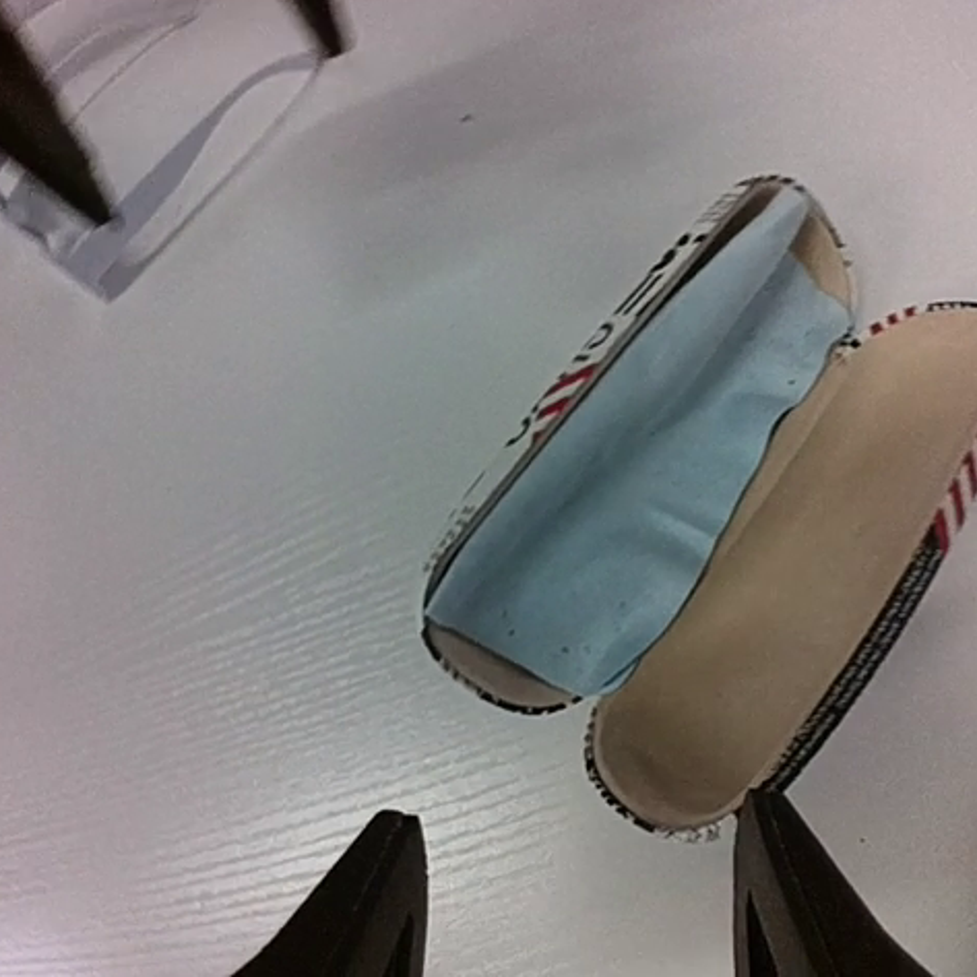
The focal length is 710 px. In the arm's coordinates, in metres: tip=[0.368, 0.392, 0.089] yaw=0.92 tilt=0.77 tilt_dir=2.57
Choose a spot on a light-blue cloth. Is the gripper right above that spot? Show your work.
Light-blue cloth: pixel (591, 552)
Where the gripper would land: (587, 788)
Offset right in the image ≈ 0.003 m
Offset up in the image ≈ 0.059 m
Image right, in the arm's axes = (cos(yaw), sin(yaw)) = (cos(0.92), sin(0.92)) = (0.606, 0.796)
Image up, in the arm's axes = (-sin(yaw), cos(yaw)) = (-0.796, 0.606)
Move = offset right × image right + offset up × image up = 0.003 × (0.606, 0.796) + 0.059 × (-0.796, 0.606) = (-0.045, 0.038) m
New position = tip + move = (0.368, 0.392) + (-0.045, 0.038) = (0.323, 0.430) m
Length of the move = √((-0.045)² + 0.038²) = 0.059 m
Lined up (within 0.02 m)? 0.059 ≥ 0.02, so no
